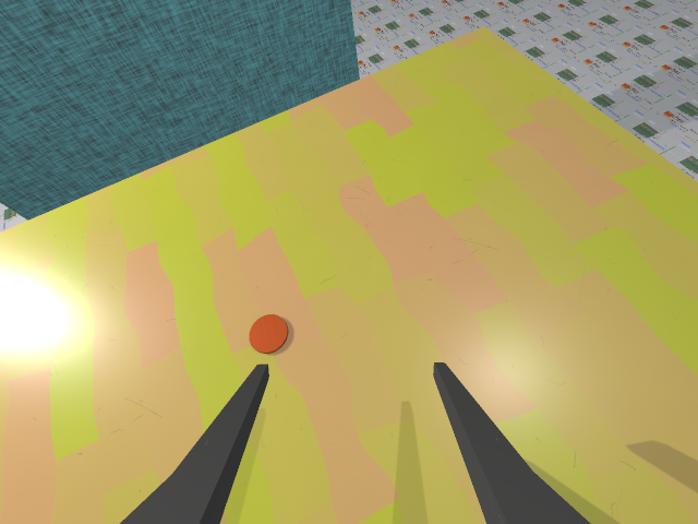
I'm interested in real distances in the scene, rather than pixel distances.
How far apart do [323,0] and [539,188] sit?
0.512m

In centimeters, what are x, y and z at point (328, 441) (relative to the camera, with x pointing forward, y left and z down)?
(17.0, 1.0, 8.6)

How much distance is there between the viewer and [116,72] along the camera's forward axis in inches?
20.04

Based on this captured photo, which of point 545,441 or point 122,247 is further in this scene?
point 122,247

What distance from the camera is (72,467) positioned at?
0.592ft

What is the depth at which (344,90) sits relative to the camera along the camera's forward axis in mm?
295

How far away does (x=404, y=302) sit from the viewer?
19.9 cm

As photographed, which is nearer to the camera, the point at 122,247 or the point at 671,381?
the point at 671,381

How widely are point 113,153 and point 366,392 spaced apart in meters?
0.631

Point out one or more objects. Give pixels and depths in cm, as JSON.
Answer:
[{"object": "coin", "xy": [268, 333], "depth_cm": 19.9}]

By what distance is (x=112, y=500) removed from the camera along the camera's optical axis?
17.1cm

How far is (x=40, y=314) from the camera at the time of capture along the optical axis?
0.748ft

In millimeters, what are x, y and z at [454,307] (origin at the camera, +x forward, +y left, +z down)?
(193, -57, 25)

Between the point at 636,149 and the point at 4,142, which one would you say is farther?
the point at 4,142

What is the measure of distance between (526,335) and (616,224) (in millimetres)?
90

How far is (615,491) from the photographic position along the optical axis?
147 mm

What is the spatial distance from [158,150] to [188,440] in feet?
1.927

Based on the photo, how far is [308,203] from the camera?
0.795 feet
